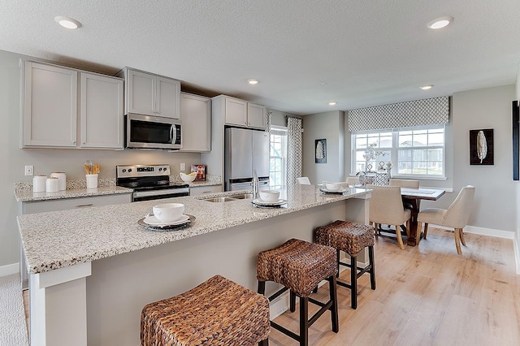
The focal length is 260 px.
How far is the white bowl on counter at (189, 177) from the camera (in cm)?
412.9
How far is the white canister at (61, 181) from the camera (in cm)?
303.7
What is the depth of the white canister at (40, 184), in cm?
285.0
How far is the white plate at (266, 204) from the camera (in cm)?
176.7
